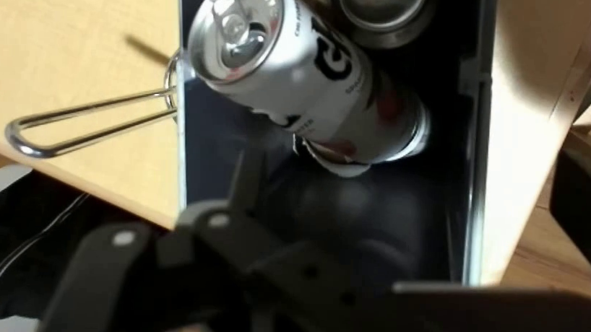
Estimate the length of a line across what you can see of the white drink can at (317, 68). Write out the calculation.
True span ≈ 5.6 cm
Opposite edges: (279, 125), (341, 34)
Span in pixels = sqrt((341 - 279)^2 + (125 - 34)^2) = 110 px
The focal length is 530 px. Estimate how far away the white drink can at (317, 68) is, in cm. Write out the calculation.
Depth = focal length * true span / span in pixels = 530 * 5.6 / 110 = 27.0 cm
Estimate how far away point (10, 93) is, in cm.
71.7
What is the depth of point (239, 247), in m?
0.10
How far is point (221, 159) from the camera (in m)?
0.29
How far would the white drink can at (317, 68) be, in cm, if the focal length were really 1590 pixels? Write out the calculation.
Depth = focal length * true span / span in pixels = 1590 * 5.6 / 110 = 80.9 cm
